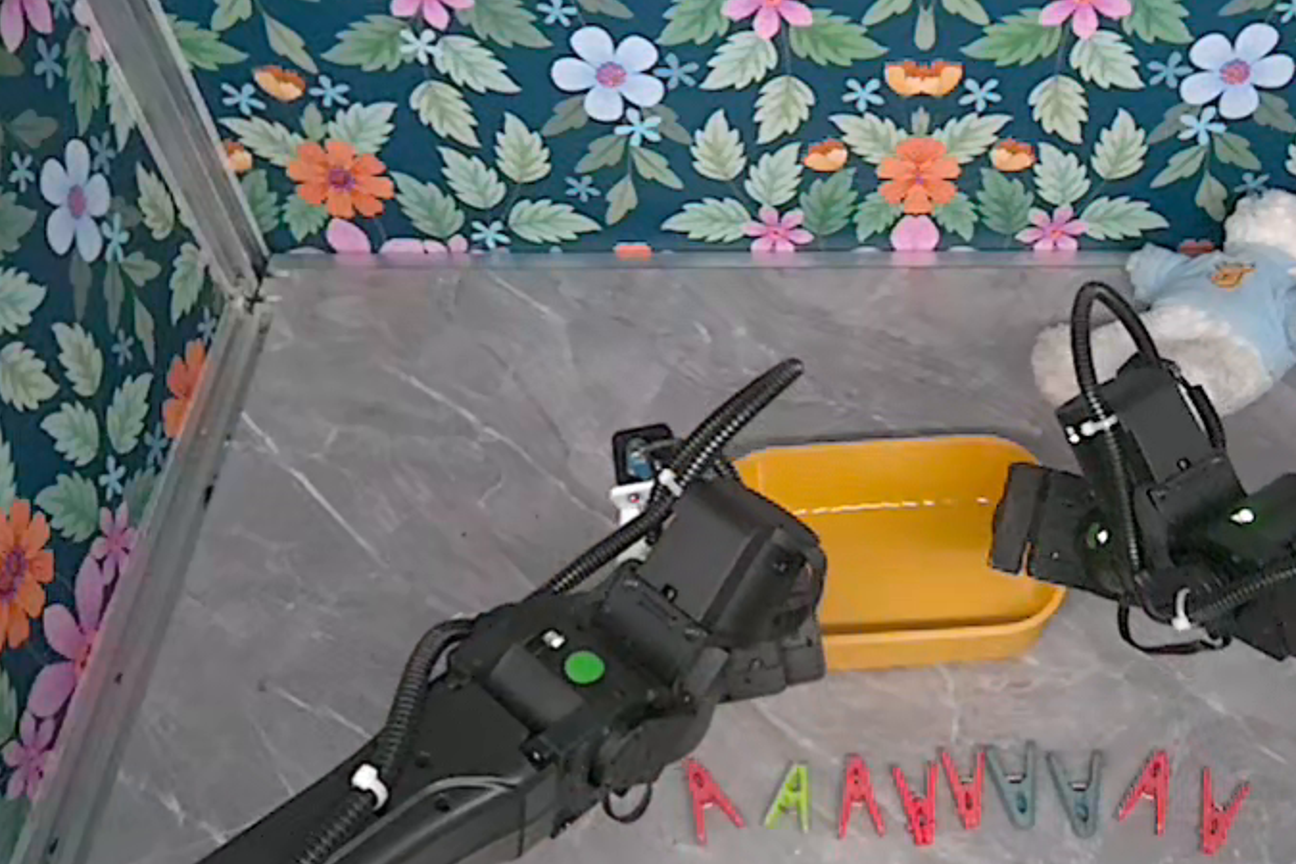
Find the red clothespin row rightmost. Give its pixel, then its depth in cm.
(1216, 820), 90.1 cm
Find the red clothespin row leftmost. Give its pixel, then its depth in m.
(701, 786), 0.919 m
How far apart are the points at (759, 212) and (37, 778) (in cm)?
69.4
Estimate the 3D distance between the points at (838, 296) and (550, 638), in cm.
67.5
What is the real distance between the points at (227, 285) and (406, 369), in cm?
21.7
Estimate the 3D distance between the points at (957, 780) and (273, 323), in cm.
69.8
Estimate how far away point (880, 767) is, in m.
0.933
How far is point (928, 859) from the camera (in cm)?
89.7
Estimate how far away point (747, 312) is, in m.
1.215
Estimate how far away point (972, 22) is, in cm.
108.2
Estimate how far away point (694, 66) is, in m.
1.119
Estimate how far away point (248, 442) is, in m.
1.107
